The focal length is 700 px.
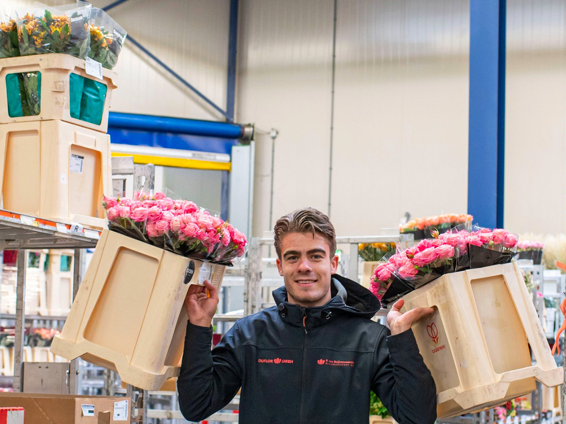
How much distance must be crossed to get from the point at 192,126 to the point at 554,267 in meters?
6.19

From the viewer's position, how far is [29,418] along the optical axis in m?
2.69

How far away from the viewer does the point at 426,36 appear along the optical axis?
37.4ft

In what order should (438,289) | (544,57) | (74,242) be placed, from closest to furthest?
(438,289)
(74,242)
(544,57)

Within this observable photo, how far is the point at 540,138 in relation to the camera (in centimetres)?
1052

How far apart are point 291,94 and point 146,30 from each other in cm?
273

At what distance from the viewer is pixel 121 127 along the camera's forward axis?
11.4m

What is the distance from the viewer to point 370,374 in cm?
244

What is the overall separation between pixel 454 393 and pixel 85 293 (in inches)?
50.8

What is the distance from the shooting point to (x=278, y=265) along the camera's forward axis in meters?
2.65

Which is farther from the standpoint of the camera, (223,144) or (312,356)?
(223,144)

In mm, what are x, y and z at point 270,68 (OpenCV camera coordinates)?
(-214, -2553, 12453)

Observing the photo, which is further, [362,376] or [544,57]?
[544,57]

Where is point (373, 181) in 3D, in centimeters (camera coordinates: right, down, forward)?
(148, -50, 1145)

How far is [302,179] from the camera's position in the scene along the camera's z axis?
469 inches

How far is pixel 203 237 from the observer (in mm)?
2383

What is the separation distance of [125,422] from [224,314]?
239cm

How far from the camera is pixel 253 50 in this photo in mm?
12656

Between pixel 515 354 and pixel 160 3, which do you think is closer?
pixel 515 354

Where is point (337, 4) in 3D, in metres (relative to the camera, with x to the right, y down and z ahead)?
(0.95, -3.59, 12.08)

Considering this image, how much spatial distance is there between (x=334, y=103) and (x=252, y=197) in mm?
2106

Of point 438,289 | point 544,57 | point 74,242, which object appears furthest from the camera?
point 544,57

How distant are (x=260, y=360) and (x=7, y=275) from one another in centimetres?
562
